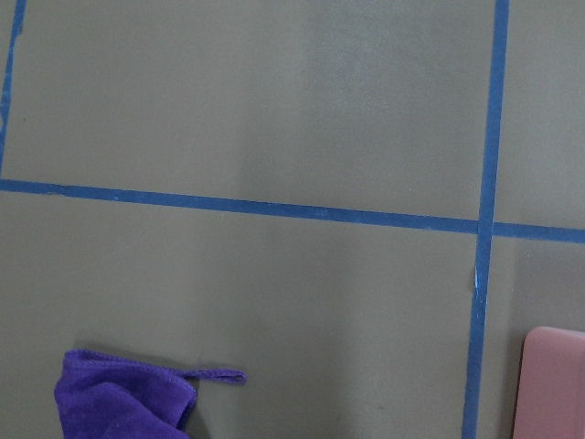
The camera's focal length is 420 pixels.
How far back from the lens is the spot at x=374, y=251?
31.9 cm.
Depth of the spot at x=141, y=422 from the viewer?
30.0 cm.
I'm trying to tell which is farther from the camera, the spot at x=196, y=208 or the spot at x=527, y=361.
The spot at x=196, y=208.
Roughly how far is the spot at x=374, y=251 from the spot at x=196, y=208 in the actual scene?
14.4 cm.
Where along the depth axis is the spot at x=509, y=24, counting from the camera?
31.7 cm.
